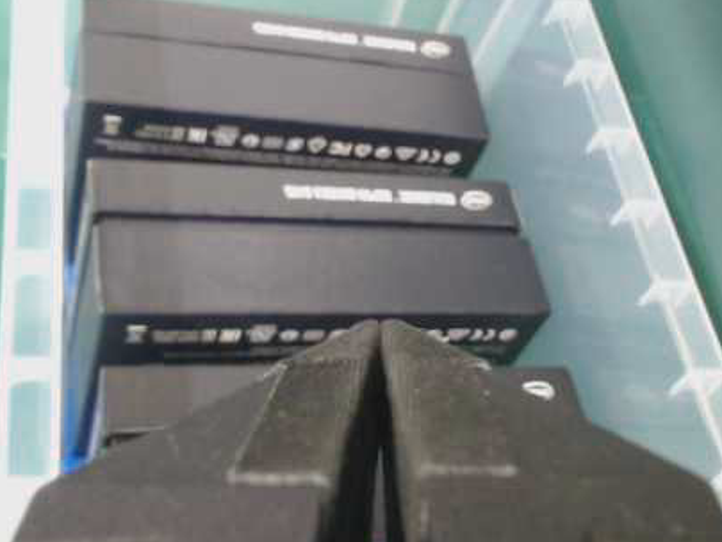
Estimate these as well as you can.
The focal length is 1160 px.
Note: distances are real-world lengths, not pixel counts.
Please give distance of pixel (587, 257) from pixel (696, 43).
about 0.315 meters
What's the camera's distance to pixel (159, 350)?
about 0.345 meters
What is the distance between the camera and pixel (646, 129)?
about 0.635 meters
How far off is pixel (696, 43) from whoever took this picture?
about 0.640 meters
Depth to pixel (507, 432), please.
about 0.101 meters
